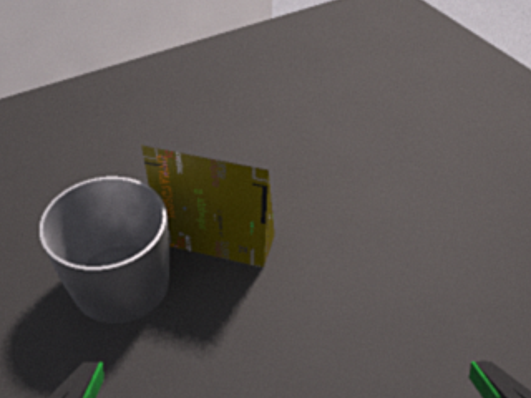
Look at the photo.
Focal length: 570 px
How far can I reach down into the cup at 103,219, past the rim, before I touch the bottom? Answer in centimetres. 5.9 cm.
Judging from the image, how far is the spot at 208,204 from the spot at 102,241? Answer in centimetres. 8.3 cm.
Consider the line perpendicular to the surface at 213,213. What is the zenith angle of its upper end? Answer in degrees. 90°.
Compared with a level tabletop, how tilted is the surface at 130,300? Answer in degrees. 85°.
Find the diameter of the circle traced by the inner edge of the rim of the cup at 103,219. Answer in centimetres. 6.8 cm.
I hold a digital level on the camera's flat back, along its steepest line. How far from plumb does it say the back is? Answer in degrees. 45°.
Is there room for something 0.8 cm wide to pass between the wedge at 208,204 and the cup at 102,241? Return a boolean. False
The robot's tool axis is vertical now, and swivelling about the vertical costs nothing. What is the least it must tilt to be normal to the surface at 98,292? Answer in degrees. 86°.
